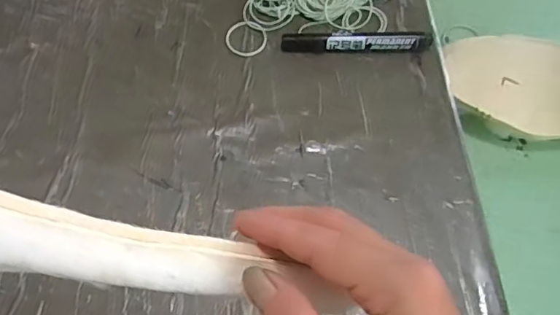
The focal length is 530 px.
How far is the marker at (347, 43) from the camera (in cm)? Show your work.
Edges: (281, 43), (432, 41)
Physical size across the view ~ 14.6 cm
Apparent size = sqrt((432 - 281)**2 + (43 - 41)**2) = 151 px
Distance = focal length * physical size / apparent size = 530 * 14.6 / 151 = 51.2 cm
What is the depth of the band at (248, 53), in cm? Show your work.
Edges: (225, 39), (267, 39)
Physical size across the view ~ 4.2 cm
Apparent size = 267 - 225 = 42 px
Distance = focal length * physical size / apparent size = 530 * 4.2 / 42 = 53.0 cm
